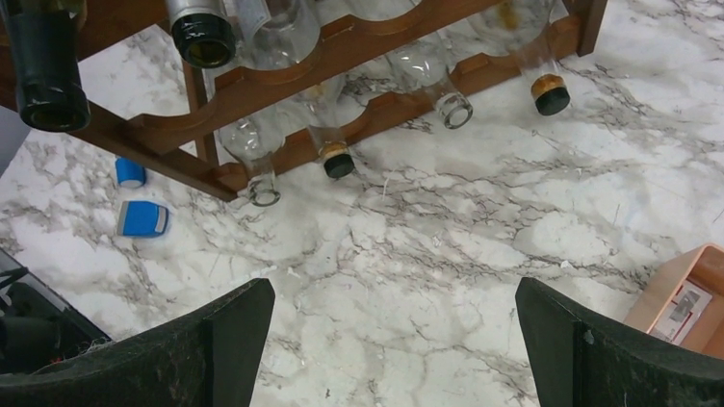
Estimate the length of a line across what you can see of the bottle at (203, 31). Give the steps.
Physical size ≈ 2.7 cm
Edge pixels: (172, 37), (230, 27)
Size in the image = √((230 − 172)² + (37 − 27)²) = 59 px
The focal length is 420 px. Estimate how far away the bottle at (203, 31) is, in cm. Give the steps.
Distance = focal length × physical size ÷ size in the image = 420 × 2.7 ÷ 59 = 19.2 cm
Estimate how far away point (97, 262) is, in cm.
51.4
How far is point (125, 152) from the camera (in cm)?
34.7
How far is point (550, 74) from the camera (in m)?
0.362
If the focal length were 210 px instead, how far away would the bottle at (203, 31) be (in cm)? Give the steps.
Distance = focal length × physical size ÷ size in the image = 210 × 2.7 ÷ 59 = 9.6 cm
